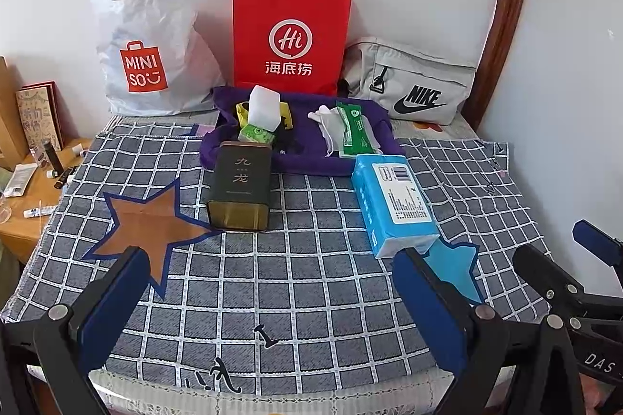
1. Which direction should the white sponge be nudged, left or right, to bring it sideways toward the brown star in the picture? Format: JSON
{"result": "left"}
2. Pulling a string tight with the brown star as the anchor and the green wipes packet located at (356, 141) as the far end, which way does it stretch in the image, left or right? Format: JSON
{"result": "right"}
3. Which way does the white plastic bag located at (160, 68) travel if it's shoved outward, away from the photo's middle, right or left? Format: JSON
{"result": "left"}
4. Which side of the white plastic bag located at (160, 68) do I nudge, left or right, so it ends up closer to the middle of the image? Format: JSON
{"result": "left"}
